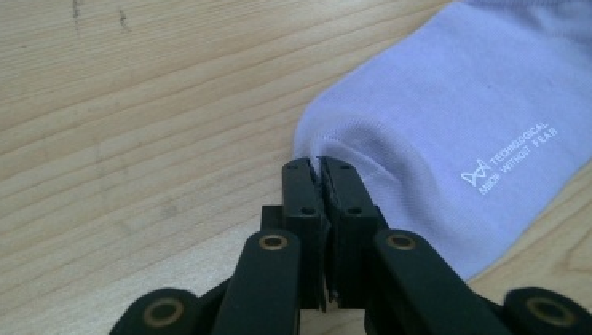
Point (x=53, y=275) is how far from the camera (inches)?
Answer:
Maybe 4.2 inches.
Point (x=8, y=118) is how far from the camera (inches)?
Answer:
Maybe 5.1 inches.
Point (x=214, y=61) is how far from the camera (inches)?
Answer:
Maybe 5.8 inches.
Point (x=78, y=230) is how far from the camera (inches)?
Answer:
Maybe 4.4 inches.
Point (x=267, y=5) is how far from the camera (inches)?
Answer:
Maybe 6.4 inches.
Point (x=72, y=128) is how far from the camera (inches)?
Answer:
Maybe 5.1 inches.
